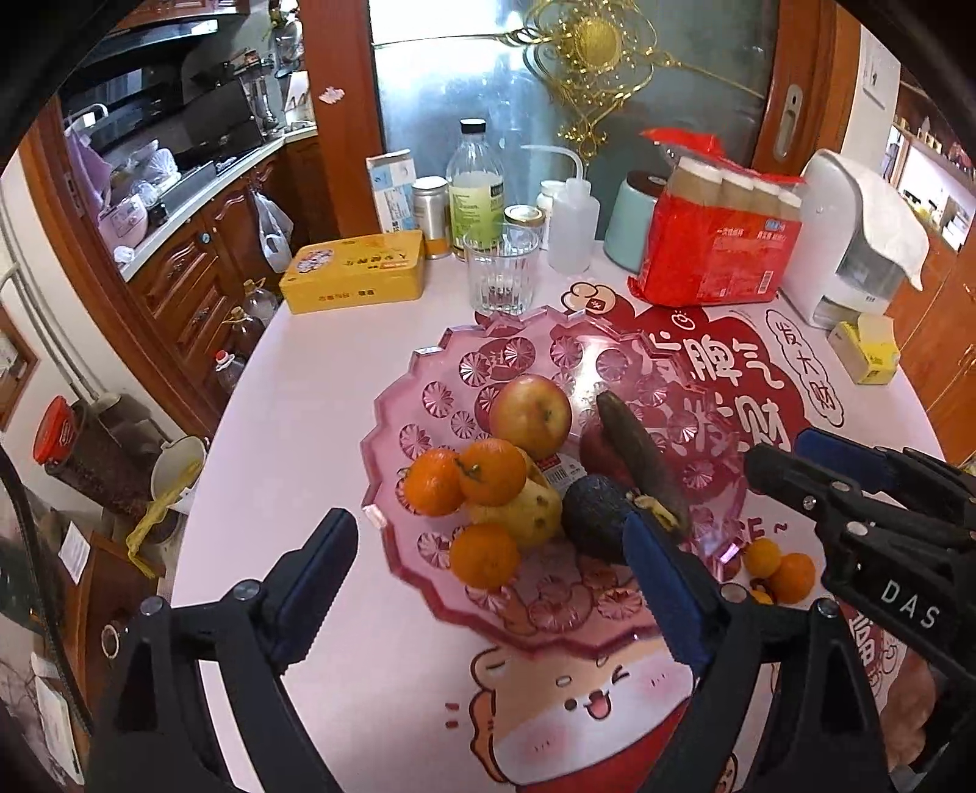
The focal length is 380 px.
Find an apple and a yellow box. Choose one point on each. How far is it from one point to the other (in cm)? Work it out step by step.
Apple: at (530, 414), depth ~ 26.8 cm
Yellow box: at (377, 268), depth ~ 40.6 cm
Gap in the image plane ~ 23.3 cm
Depth gap = 40.6 - 26.8 = 13.8 cm
Total distance = sqrt(gap in the image plane**2 + depth gap**2) = sqrt(23.3**2 + 13.8**2) = 27.1 cm
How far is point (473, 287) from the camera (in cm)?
40.4
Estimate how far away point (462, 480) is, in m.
0.204
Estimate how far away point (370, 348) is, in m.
0.394
